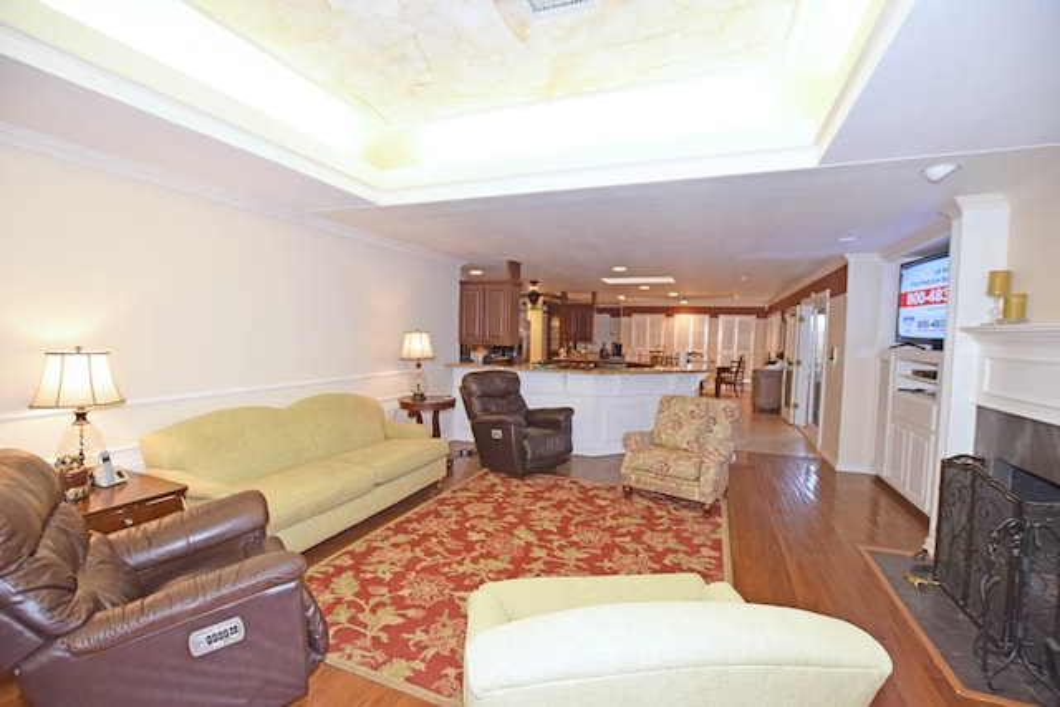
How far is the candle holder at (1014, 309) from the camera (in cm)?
279.1
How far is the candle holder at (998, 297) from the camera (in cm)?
294.1
